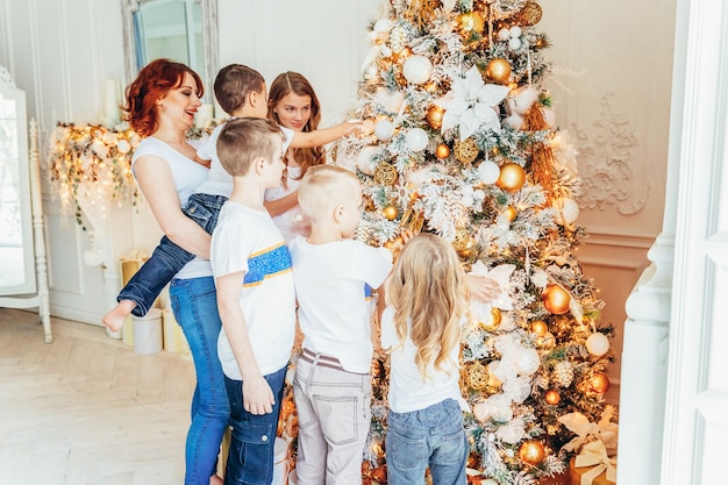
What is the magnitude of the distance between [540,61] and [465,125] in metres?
0.37

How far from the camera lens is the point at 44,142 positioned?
4941mm

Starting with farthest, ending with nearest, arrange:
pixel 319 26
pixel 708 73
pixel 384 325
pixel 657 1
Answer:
pixel 319 26 → pixel 657 1 → pixel 384 325 → pixel 708 73

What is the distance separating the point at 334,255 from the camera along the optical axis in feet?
6.01

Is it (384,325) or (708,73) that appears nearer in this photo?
(708,73)

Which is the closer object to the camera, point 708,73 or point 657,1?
point 708,73

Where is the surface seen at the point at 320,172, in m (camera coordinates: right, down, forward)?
(-0.12, -0.19, 1.86)

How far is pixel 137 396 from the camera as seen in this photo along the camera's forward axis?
359 centimetres

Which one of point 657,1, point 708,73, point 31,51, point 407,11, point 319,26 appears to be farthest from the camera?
point 31,51

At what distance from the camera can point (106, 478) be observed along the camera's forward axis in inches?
106

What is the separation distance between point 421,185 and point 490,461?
919mm

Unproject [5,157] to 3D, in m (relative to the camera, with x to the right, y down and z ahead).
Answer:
(-2.43, -0.57, 4.51)

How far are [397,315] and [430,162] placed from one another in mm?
620

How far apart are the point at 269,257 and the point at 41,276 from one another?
3486mm

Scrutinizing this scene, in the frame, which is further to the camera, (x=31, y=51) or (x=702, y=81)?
(x=31, y=51)

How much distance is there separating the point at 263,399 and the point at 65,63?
153 inches

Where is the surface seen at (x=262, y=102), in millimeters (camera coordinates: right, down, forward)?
(-344, -471, 2254)

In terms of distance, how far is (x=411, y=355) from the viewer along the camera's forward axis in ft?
5.92

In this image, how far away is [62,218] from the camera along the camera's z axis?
16.2ft

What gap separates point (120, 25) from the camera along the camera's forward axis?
14.8 feet

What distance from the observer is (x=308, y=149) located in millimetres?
2477

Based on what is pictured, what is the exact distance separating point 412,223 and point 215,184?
2.08 ft

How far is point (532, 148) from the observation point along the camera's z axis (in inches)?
82.9
